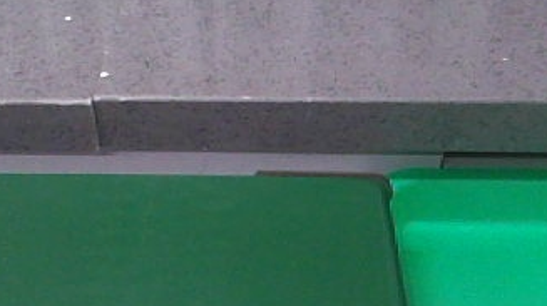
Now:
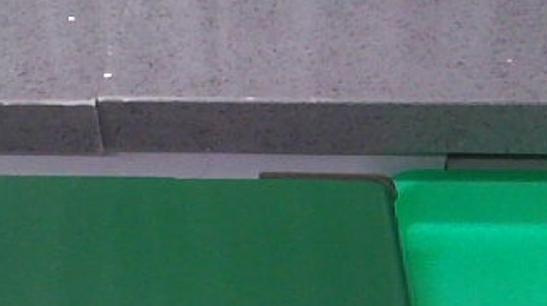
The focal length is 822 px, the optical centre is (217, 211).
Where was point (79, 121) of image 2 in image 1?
[76, 120]
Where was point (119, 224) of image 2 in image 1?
[116, 223]
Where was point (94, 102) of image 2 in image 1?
[90, 102]
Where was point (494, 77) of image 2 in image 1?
[490, 76]
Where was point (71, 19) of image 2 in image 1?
[67, 18]
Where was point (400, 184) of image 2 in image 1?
[396, 183]
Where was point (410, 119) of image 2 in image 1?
[406, 118]
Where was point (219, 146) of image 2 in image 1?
[216, 145]
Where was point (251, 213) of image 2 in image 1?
[248, 211]
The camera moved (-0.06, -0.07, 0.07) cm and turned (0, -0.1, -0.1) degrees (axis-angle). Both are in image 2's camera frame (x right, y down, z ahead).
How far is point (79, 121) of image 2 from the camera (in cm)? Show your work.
Match in image 1: (76, 120)
Lens distortion: small
Without the rotation = (76, 120) rotated by (0, 0.1, 0.1) degrees = (78, 120)
Shift in x = 78 - 79 = -1 px, too small to triangulate
Estimated depth ≈ 52.0 cm
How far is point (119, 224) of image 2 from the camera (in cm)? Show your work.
Match in image 1: (116, 223)
Lens distortion: small
Without the rotation = (116, 223) rotated by (0, 0.1, 0.1) degrees = (117, 223)
Shift in x = 117 - 119 = -2 px, too small to triangulate
Estimated depth ≈ 45.6 cm
